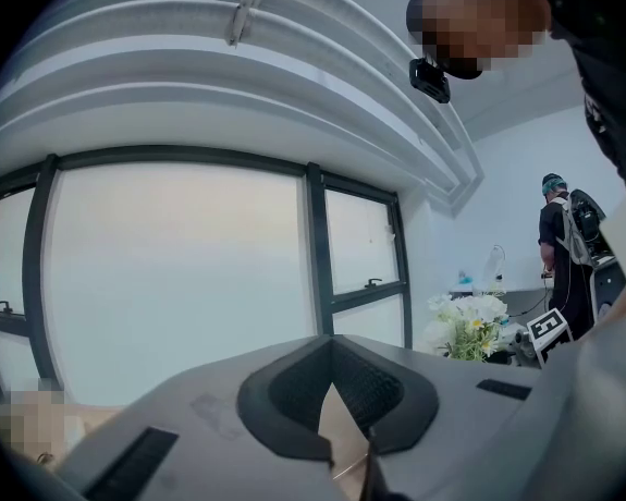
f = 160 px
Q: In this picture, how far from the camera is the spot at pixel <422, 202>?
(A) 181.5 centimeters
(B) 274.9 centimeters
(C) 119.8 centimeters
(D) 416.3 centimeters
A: C
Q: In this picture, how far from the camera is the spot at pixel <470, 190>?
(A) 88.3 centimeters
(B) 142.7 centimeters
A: B
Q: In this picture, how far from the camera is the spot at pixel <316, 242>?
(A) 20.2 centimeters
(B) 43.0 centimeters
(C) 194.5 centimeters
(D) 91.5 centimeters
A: D
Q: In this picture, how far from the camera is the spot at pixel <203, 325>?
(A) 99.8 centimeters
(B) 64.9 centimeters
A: B
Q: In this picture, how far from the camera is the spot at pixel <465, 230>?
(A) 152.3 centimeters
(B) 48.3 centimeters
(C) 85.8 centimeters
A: A
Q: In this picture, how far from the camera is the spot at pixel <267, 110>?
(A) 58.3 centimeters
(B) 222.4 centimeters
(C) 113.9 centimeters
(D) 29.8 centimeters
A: A
